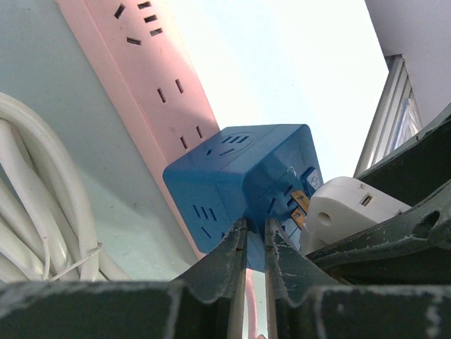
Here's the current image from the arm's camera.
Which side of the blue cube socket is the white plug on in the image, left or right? right
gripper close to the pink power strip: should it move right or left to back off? right
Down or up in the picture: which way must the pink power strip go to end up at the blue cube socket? down
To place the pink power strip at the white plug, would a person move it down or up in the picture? down
